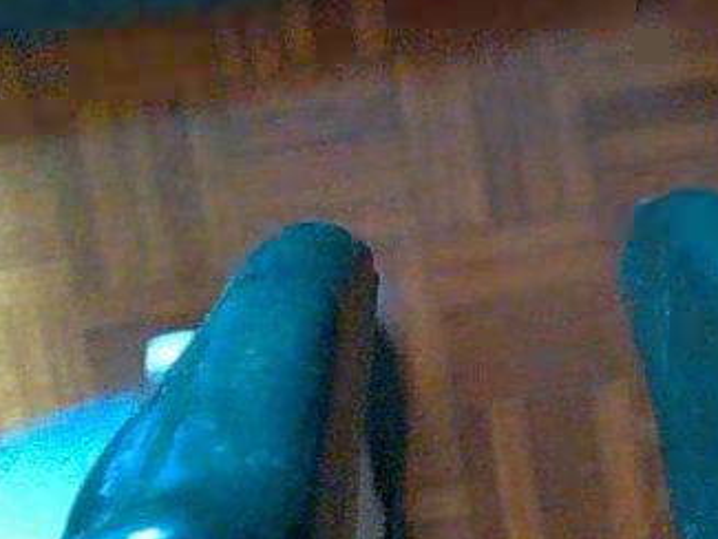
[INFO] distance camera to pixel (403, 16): 25.7 in.
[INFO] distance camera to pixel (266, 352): 2.6 in.
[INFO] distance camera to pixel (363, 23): 25.9 in.
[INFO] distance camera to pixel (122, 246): 27.5 in.
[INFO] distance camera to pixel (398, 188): 26.0 in.
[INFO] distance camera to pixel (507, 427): 25.6 in.
